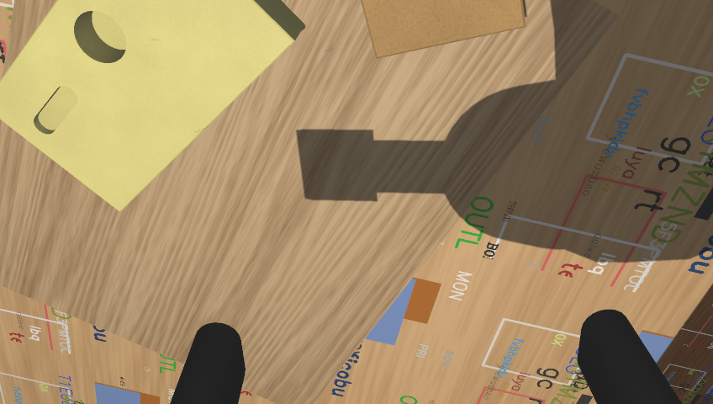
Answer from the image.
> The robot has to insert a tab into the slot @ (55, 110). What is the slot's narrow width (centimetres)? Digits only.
1
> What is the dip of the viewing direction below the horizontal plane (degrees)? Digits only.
55
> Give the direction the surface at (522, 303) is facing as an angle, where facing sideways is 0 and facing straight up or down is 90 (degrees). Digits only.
90
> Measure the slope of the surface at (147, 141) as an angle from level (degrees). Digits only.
0
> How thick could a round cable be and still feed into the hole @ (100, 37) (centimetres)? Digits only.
2
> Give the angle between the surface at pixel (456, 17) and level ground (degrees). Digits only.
0
